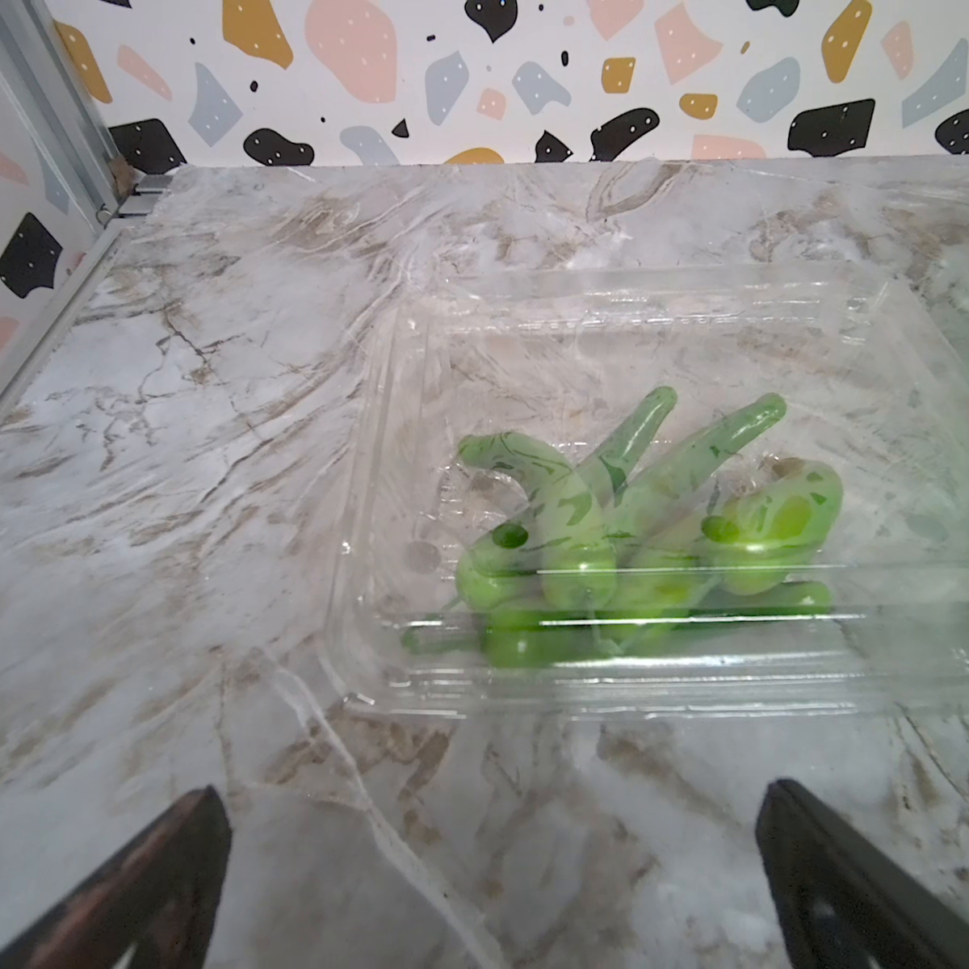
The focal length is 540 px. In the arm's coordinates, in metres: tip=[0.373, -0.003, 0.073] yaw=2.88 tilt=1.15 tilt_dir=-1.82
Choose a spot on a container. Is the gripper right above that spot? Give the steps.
Container: pixel (927, 603)
Where the gripper would land: (502, 863)
Gap right in the image ≈ 0.145 m
Gap up in the image ≈ 0.069 m
Image right, in the arm's axes = (cos(yaw), sin(yaw)) = (cos(2.88), sin(2.88)) = (-0.966, 0.259)
Image up, in the arm's axes = (-sin(yaw), cos(yaw)) = (-0.259, -0.966)
Move = gap right × image right + gap up × image up = 0.145 × (-0.966, 0.259) + 0.069 × (-0.259, -0.966) = (-0.158, -0.029) m
Goal = tip + move = (0.373, -0.003) + (-0.158, -0.029) = (0.215, -0.032) m
Length of the move = √((-0.158)² + (-0.029)²) = 0.161 m
Lined up (within 0.02 m)? 0.161 ≥ 0.02, so no
